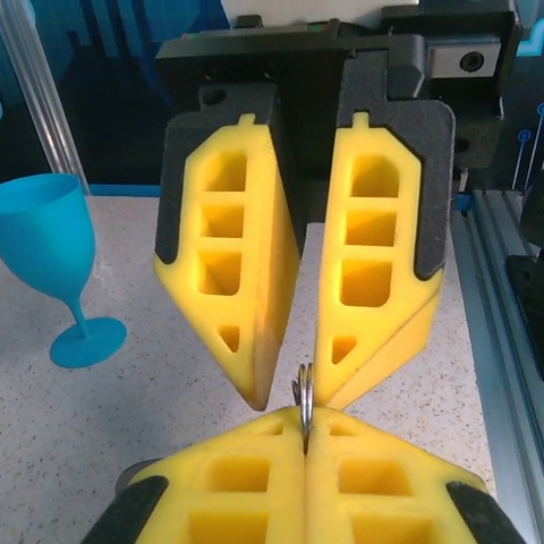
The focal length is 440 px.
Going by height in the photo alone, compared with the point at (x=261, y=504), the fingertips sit higher.
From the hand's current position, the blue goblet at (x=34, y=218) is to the left.
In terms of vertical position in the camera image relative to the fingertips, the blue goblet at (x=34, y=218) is further up.
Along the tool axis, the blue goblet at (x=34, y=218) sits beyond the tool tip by 10 in.
